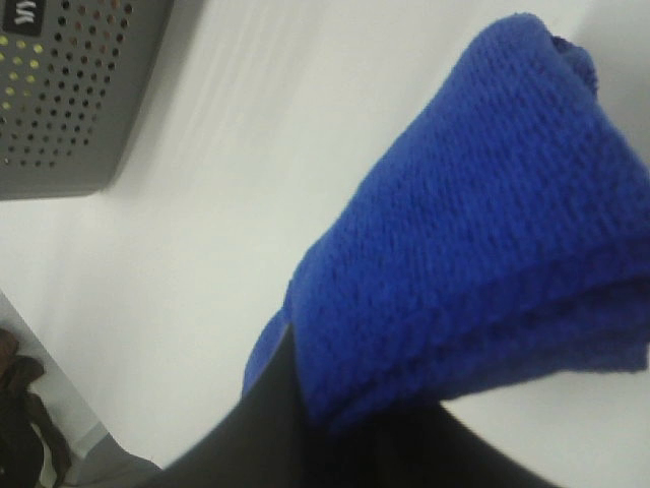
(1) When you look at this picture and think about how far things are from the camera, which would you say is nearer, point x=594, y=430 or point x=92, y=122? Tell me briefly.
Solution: Point x=594, y=430, it seems.
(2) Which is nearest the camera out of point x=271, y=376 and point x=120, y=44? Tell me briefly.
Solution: Point x=271, y=376 is closer to the camera.
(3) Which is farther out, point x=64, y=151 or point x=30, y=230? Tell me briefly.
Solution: I'd go with point x=30, y=230.
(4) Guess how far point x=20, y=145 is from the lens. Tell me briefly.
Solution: 351 mm or so.
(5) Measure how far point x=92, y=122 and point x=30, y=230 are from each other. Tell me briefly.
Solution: I'd say 194 mm.
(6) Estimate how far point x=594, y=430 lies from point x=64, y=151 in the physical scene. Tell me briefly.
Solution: My estimate is 382 mm.
